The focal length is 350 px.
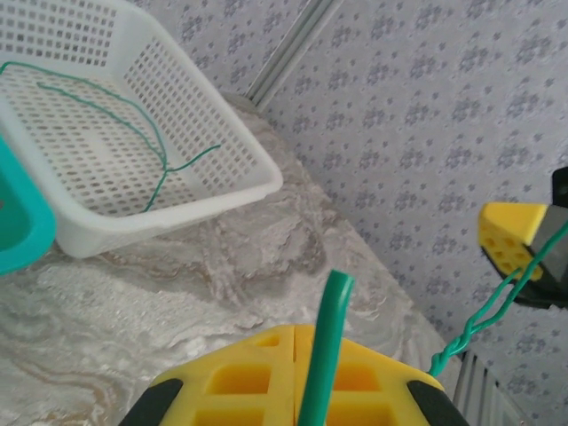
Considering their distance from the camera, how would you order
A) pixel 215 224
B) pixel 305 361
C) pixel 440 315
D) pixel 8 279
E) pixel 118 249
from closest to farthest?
pixel 305 361, pixel 8 279, pixel 118 249, pixel 215 224, pixel 440 315

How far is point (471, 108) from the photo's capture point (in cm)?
62.5

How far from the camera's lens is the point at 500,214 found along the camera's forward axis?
0.262m

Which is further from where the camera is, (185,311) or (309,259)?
(309,259)

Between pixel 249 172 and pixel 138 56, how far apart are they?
248mm

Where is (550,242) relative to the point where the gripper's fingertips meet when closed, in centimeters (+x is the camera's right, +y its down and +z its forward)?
(18.4, -1.4, 15.0)

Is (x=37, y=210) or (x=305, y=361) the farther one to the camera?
(x=37, y=210)

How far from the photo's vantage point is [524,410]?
656mm

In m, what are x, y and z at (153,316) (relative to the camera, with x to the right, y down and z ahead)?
(-0.128, 0.097, 0.328)

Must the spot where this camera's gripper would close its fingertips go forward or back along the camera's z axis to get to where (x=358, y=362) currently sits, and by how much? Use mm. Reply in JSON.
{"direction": "back", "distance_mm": 22}

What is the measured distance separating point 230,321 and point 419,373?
1.106ft

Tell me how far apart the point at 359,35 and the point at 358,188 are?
0.314 m

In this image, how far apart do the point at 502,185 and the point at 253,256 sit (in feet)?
1.539

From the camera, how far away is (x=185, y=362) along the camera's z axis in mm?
320

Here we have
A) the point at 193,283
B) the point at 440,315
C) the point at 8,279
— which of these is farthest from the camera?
the point at 440,315

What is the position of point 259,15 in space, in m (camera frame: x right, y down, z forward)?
(-0.055, -0.378, 0.660)

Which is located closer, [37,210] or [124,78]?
[37,210]

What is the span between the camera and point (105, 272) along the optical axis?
0.326 meters

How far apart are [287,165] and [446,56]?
35.6 centimetres

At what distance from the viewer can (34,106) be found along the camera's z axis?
38.7 centimetres

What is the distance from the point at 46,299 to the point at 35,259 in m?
0.110

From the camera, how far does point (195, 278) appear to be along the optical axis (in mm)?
387

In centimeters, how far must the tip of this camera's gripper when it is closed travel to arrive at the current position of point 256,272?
36.5

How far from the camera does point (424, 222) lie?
2.302 ft

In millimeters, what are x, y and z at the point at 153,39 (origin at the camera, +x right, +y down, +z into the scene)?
(-190, -246, 487)

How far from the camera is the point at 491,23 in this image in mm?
587

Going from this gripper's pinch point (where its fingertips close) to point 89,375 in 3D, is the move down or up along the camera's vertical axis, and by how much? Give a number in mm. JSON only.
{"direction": "down", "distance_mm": 90}
